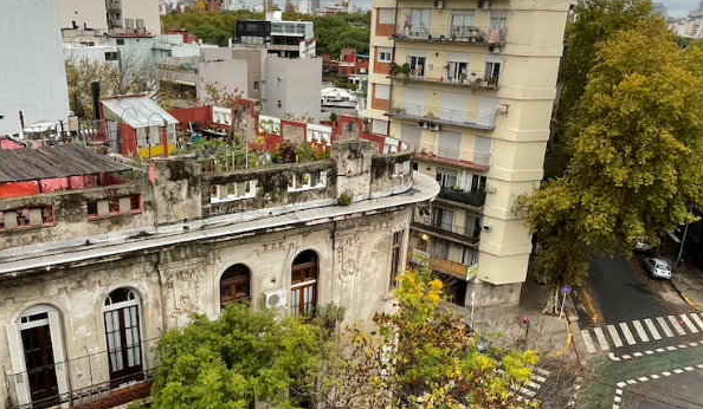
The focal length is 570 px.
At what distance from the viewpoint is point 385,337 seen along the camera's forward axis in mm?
16525

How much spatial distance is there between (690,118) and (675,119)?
633 mm

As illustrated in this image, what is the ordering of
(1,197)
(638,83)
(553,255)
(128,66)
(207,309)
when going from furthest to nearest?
1. (128,66)
2. (553,255)
3. (638,83)
4. (207,309)
5. (1,197)

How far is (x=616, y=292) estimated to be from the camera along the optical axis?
3949cm

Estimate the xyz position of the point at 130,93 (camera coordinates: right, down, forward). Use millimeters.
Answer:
(-17979, -9006, 45126)

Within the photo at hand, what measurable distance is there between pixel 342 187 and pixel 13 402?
9.83 m

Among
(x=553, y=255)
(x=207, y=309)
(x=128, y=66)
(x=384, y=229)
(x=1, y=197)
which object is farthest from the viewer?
(x=128, y=66)

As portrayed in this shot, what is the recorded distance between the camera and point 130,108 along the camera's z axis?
56.9ft

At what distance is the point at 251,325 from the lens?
46.0ft

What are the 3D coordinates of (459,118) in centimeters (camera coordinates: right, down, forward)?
(622, -506, 3374)

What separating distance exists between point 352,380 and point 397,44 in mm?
24709

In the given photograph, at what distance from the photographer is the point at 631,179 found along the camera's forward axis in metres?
28.4

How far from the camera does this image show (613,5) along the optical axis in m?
36.5

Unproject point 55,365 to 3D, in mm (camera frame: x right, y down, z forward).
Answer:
(-7139, 3859, 13294)

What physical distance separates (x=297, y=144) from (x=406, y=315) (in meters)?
6.38

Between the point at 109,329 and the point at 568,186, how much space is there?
24697mm

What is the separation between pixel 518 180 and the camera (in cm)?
3255

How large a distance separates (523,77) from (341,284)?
728 inches

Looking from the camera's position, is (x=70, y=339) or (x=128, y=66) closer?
(x=70, y=339)

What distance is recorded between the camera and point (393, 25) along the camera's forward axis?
36.1 m

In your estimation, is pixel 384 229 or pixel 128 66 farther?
pixel 128 66

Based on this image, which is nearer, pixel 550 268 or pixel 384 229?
pixel 384 229

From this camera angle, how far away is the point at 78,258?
1229 centimetres
